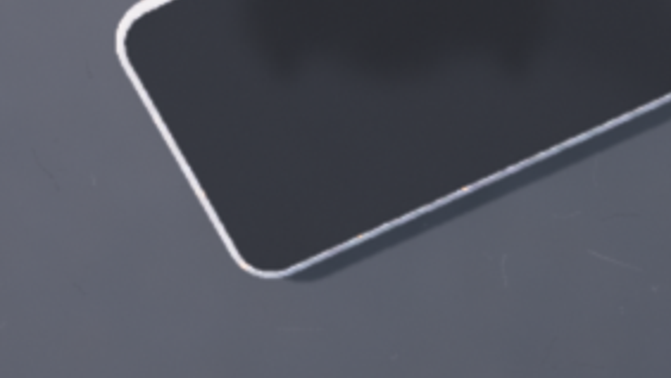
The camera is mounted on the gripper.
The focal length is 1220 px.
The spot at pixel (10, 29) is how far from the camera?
approx. 26.4 cm

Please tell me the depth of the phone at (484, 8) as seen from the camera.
approx. 25.0 cm

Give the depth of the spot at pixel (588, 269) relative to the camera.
approx. 27.8 cm

